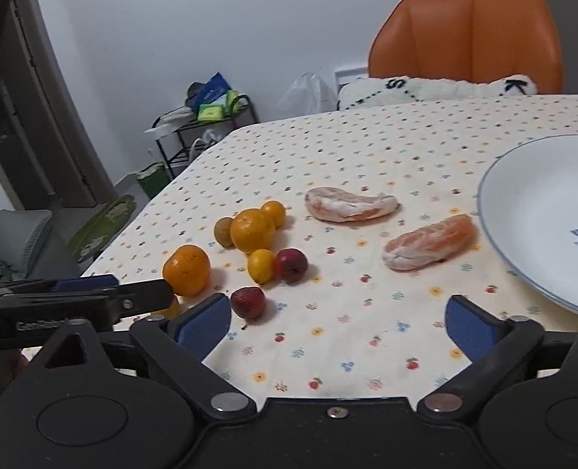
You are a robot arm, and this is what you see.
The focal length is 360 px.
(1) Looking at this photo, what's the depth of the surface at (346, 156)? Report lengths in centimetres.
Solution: About 41.7 centimetres
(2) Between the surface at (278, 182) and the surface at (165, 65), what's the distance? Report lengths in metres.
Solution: About 2.032 metres
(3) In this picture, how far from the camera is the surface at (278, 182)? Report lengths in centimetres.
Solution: About 41.5 centimetres
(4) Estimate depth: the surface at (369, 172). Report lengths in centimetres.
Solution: About 37.2 centimetres
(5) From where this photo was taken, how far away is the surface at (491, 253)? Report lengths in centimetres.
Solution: About 22.9 centimetres
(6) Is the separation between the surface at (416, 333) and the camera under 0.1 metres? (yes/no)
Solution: No
